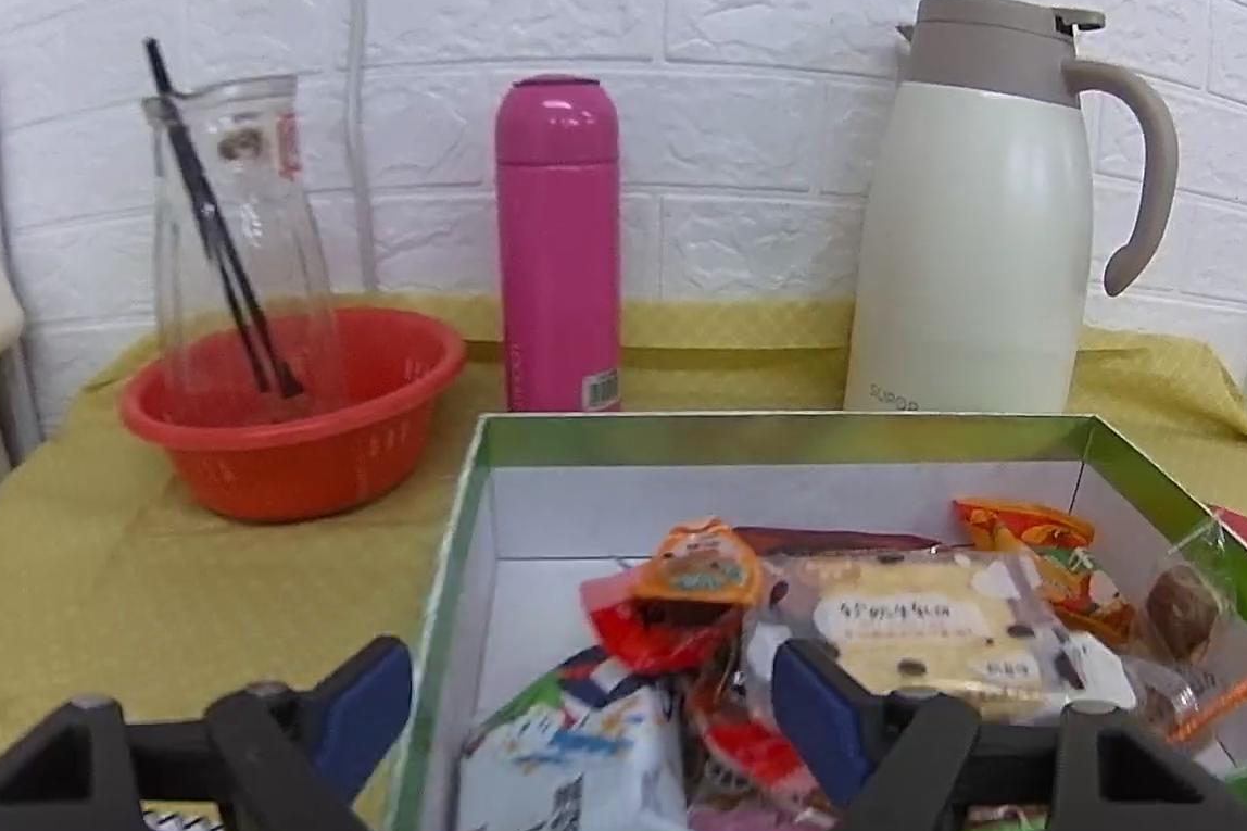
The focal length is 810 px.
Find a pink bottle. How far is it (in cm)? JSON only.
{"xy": [555, 123], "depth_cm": 36.6}
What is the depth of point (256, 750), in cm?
8.1
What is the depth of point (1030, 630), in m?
0.19
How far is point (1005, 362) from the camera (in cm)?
37.7
